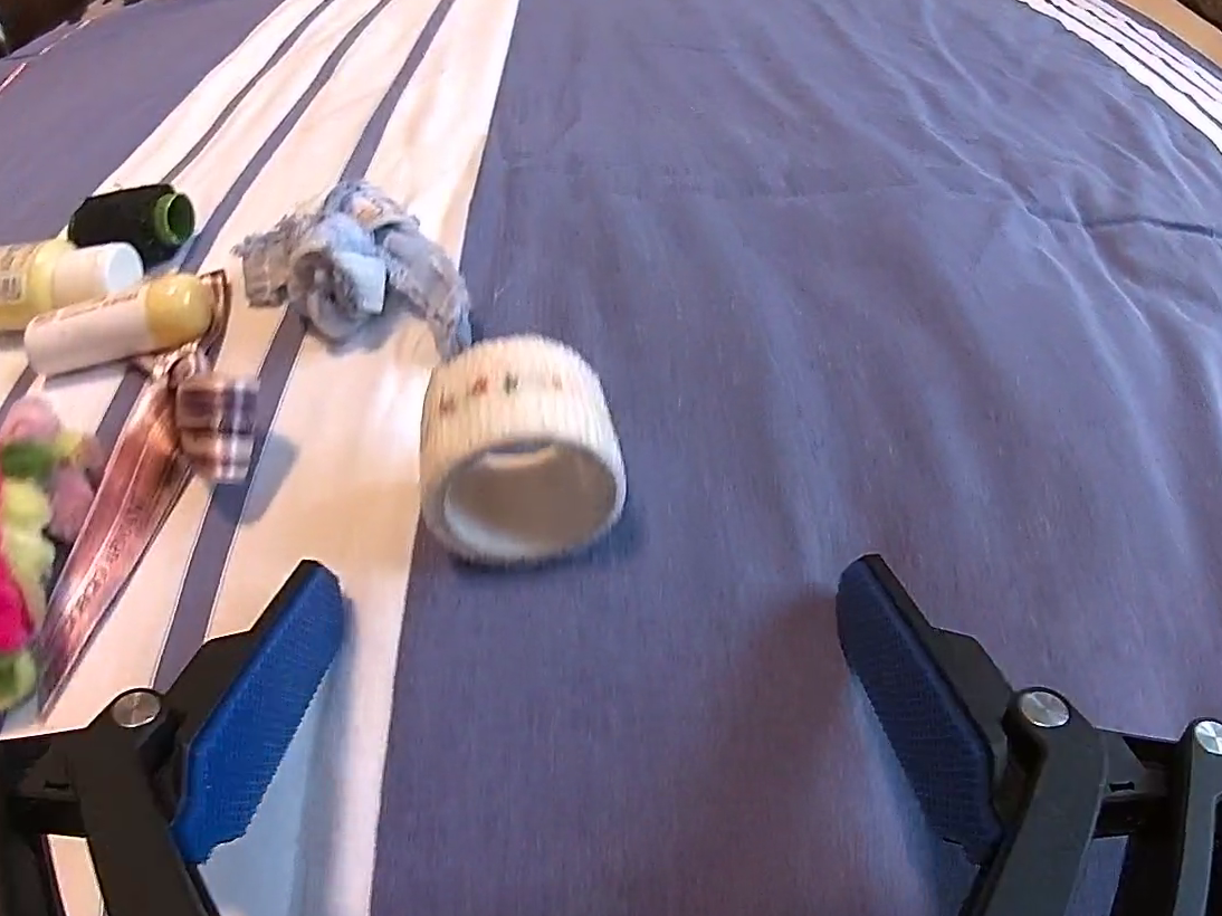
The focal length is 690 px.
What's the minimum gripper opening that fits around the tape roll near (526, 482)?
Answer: around 3 cm
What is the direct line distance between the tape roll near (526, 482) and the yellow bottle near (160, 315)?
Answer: around 12 cm
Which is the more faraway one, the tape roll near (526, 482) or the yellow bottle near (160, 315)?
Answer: the yellow bottle
